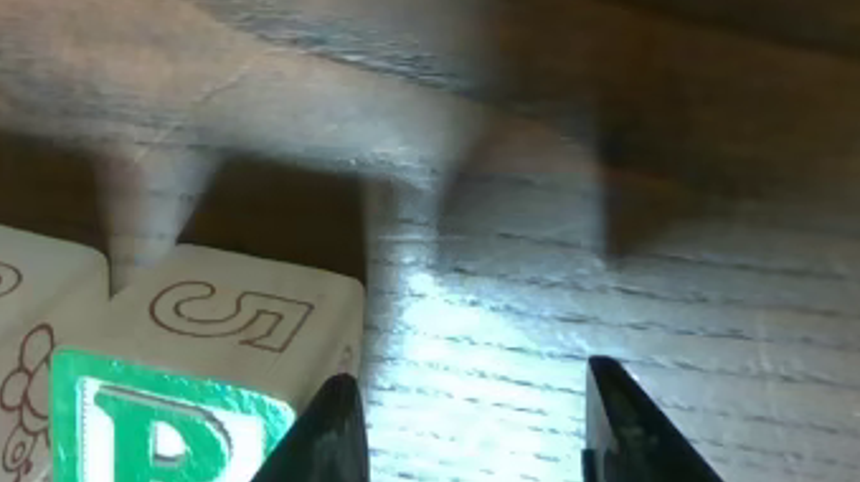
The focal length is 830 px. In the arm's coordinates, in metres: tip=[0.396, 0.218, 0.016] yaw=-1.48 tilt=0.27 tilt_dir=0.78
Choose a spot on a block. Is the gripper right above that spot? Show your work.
Block: at (186, 381)
Where the gripper would land: (479, 345)
Error right in the image: about -0.029 m
Error up in the image: about 0.007 m, ignoring height (the point only appears below the landing spot because of the viewpoint)
Image right, in the arm's axes = (cos(yaw), sin(yaw)) = (cos(-1.48), sin(-1.48)) = (0.091, -0.996)
Image up, in the arm's axes = (-sin(yaw), cos(yaw)) = (0.996, 0.091)
Move = error right * image right + error up * image up = -0.029 * (0.091, -0.996) + 0.007 * (0.996, 0.091) = (0.004, 0.030) m
New position = tip + move = (0.396, 0.218) + (0.004, 0.030) = (0.400, 0.248) m
Length of the move = sqrt(0.004^2 + 0.030^2) = 0.030 m
Lined up (within 0.02 m)? 0.030 >= 0.02, so no
